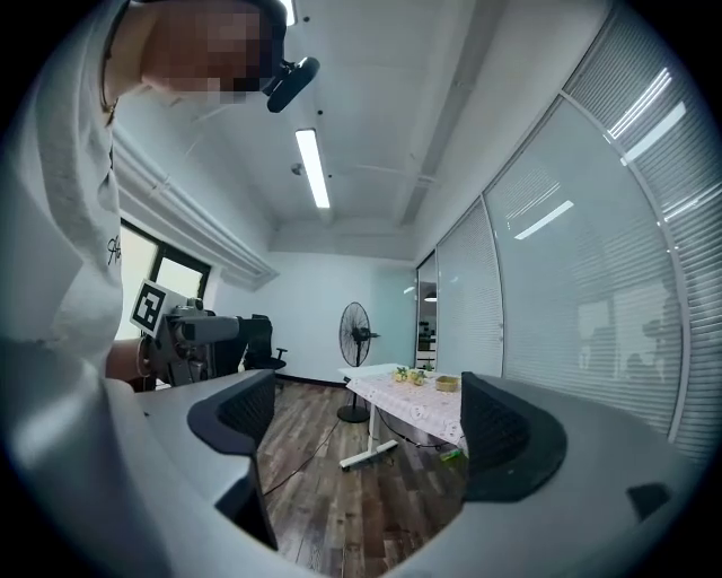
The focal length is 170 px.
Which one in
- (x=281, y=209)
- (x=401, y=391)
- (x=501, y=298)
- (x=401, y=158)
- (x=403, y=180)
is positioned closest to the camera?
(x=401, y=391)

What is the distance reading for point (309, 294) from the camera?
3.10 metres

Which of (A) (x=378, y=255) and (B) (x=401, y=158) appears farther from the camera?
(A) (x=378, y=255)

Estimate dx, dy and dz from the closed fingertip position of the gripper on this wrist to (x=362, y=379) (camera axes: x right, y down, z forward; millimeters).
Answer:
(5, 506, 873)

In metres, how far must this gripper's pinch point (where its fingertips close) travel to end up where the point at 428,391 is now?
0.93

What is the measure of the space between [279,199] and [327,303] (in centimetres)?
217.7

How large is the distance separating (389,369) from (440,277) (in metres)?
1.50

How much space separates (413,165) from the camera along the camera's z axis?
206.0cm

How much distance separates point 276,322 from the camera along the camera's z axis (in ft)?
9.74

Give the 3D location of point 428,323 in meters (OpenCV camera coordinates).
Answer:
(1.209, 0.636, 3.025)

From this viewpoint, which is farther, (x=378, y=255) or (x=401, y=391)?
(x=378, y=255)

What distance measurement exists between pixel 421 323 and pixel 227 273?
136.57 inches

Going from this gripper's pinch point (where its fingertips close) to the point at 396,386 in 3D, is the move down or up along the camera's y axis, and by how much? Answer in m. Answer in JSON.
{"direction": "down", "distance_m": 0.498}

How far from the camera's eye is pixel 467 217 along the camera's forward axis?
1586 mm

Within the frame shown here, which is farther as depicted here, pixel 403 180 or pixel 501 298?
pixel 403 180

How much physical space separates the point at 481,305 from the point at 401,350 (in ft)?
6.11

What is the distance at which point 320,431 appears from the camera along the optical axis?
1408 mm

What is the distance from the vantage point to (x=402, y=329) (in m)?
2.98

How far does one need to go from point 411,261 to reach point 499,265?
2.21 metres

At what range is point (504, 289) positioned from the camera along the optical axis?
1.06 metres

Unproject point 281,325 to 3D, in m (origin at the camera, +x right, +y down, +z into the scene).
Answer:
(-1.516, 0.678, 2.958)

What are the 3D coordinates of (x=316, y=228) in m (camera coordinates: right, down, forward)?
(-0.998, -1.299, 3.471)

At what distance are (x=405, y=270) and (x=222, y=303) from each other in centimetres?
329.5

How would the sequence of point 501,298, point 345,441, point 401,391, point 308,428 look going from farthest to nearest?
point 308,428, point 345,441, point 501,298, point 401,391

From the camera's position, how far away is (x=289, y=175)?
2280 millimetres

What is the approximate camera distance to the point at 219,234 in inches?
67.73

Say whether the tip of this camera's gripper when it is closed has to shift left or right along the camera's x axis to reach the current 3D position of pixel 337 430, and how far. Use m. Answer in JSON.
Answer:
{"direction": "left", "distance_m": 0.255}
